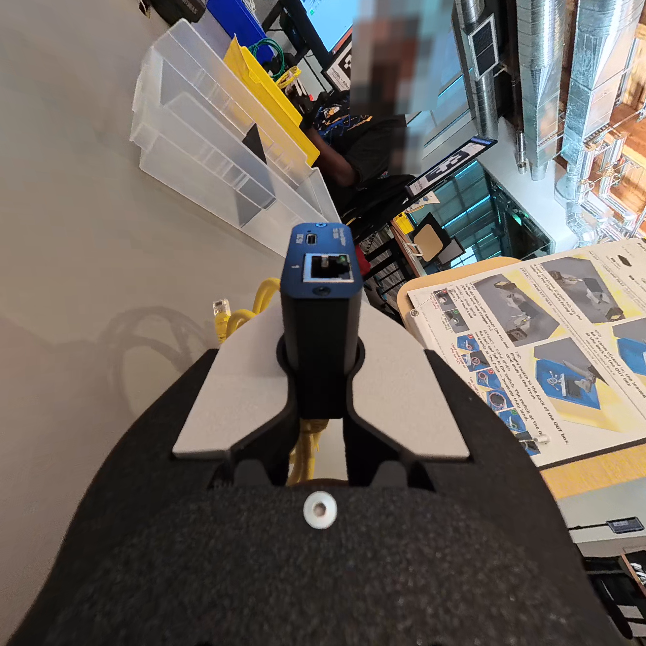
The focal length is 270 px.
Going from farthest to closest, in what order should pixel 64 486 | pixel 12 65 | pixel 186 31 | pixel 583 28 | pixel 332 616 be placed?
pixel 583 28 > pixel 186 31 > pixel 12 65 > pixel 64 486 > pixel 332 616

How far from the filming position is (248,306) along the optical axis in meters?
0.329

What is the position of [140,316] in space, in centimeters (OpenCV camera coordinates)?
(-14.6, -0.6, 21.7)

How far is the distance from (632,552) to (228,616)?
524.8cm

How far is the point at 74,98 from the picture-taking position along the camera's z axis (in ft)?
0.896

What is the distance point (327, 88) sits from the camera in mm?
4111

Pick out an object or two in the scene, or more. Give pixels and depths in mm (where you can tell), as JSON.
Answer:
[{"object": "switch", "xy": [321, 314], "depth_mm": 68}, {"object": "instruction sheet", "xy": [541, 332], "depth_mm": 401}, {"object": "yellow ethernet cord", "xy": [241, 314]}, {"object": "yellow bin", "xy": [269, 98]}]

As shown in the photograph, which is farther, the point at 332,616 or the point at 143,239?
the point at 143,239

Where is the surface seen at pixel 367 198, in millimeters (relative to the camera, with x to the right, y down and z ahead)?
(232, -653, 1419)

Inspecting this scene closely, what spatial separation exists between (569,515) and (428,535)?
19.878 ft

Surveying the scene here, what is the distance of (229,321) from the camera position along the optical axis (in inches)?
7.39

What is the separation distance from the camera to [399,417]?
7.0 cm

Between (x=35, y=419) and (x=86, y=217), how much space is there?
0.164 metres

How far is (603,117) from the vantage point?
10.009ft

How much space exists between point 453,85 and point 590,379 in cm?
674.3

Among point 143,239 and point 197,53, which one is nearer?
point 143,239

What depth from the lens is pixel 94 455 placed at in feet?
0.510

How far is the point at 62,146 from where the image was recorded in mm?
237
